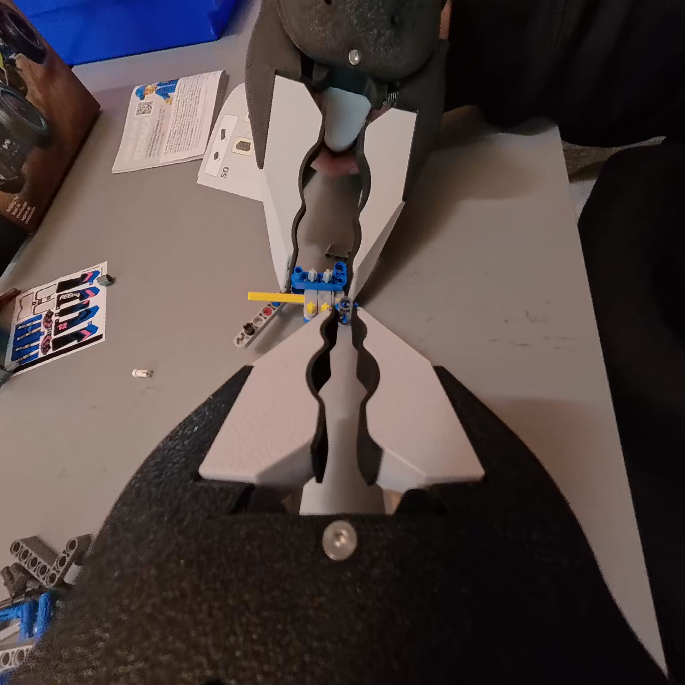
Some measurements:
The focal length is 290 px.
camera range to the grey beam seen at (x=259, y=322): 18.1cm
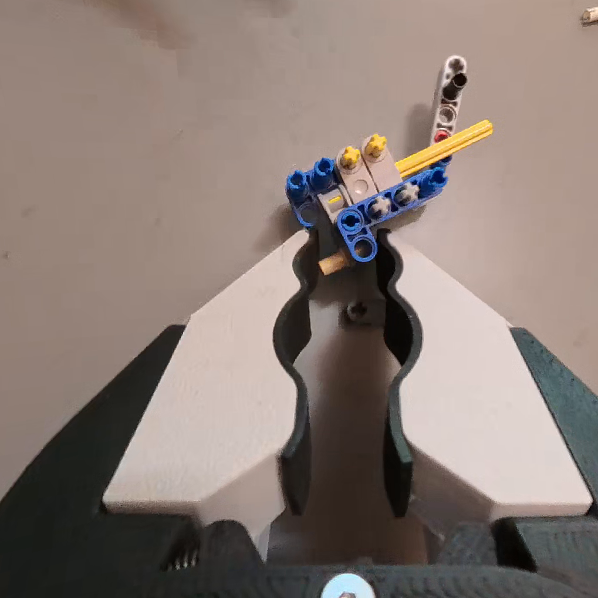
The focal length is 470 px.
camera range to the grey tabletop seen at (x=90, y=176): 15.5cm
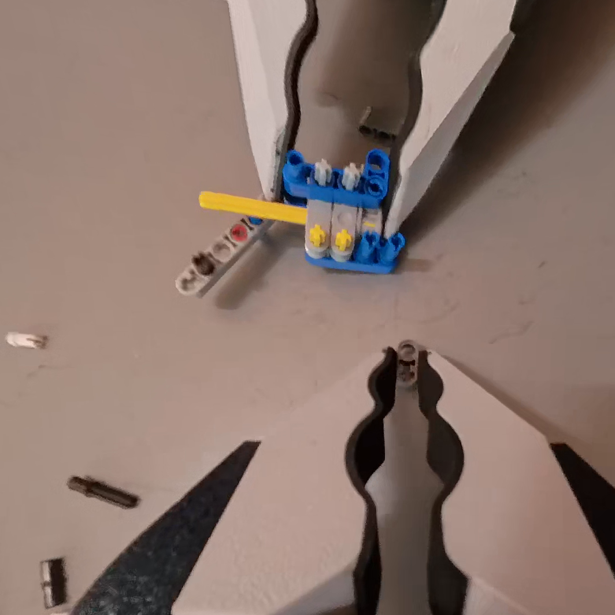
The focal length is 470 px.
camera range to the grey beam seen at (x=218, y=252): 17.5cm
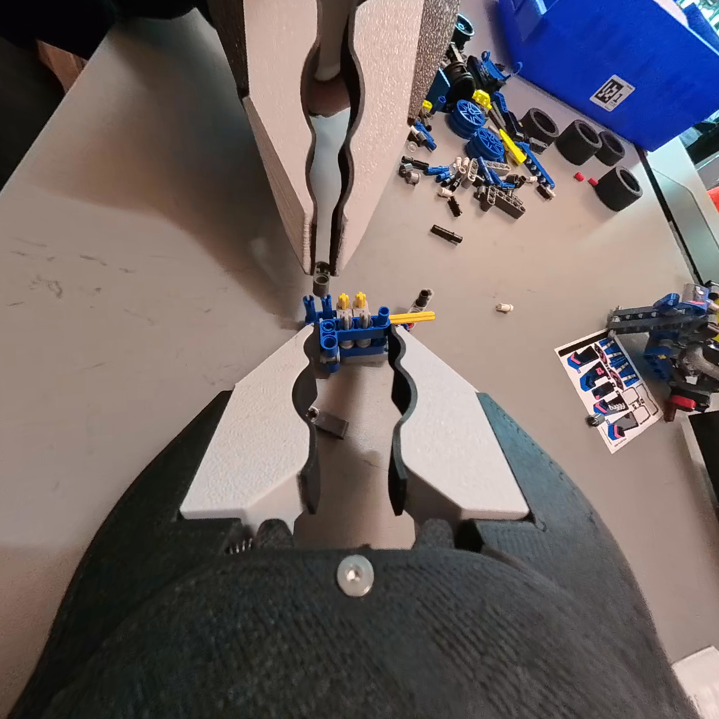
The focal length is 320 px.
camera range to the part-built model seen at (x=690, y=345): 23.9cm
